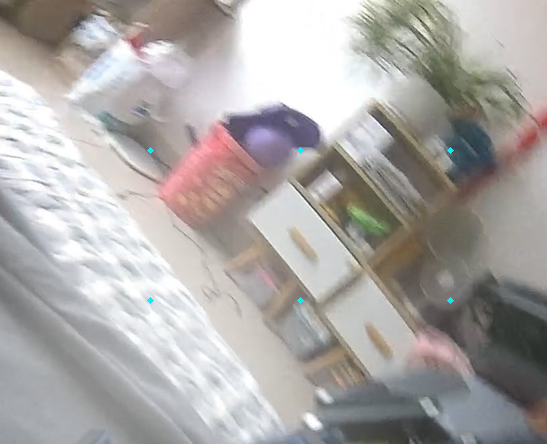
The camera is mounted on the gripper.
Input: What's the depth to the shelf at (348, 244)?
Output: 5.6 ft
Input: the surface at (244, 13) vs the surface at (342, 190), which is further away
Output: the surface at (244, 13)
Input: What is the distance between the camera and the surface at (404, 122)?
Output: 5.7 ft
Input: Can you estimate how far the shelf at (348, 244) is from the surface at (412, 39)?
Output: 2.6 ft
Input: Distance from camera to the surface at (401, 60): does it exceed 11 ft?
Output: no
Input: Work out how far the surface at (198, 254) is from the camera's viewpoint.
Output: 5.9 ft
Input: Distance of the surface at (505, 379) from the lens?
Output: 0.8 ft
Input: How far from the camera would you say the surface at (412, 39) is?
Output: 5.6 ft
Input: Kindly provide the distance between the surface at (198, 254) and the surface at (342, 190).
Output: 1.8 ft
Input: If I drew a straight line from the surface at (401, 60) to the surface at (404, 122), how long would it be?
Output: 0.8 ft
